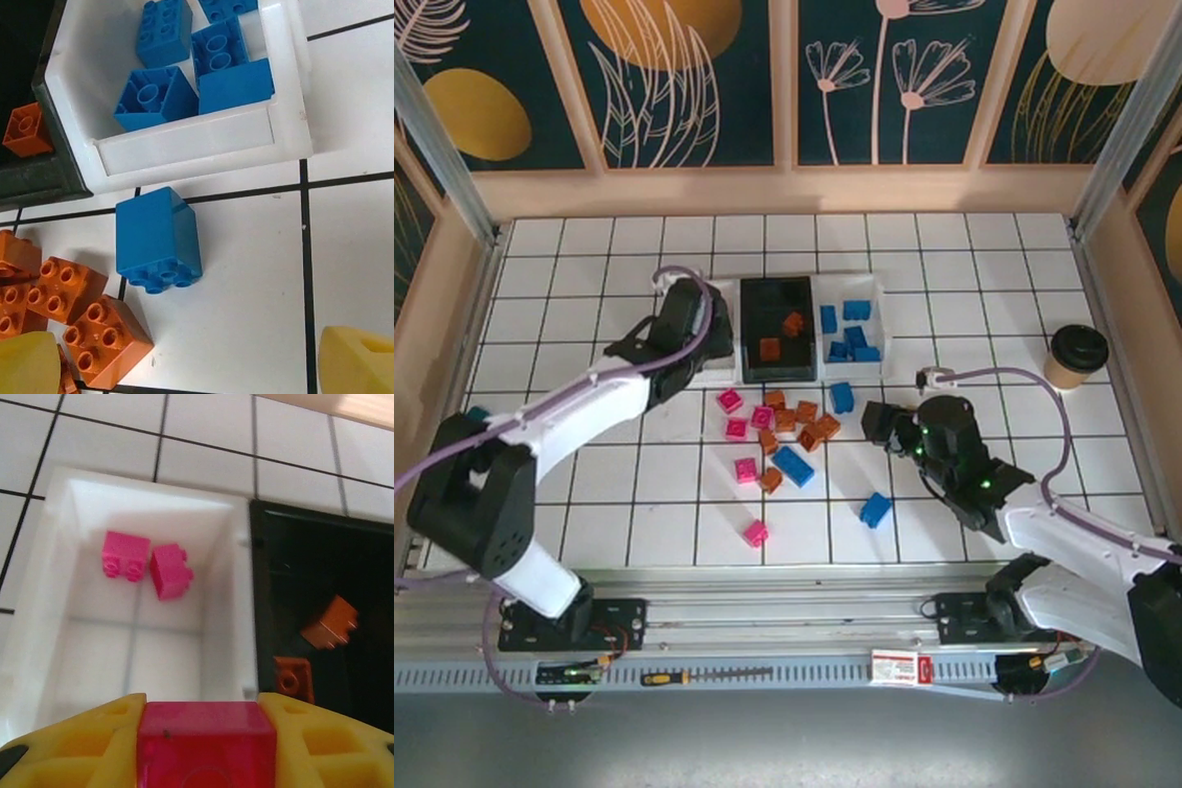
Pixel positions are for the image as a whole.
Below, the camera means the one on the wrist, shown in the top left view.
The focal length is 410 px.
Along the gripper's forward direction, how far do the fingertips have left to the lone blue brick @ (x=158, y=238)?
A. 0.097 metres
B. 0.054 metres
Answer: A
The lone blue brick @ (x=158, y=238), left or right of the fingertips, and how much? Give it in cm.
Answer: left 1.1 centimetres
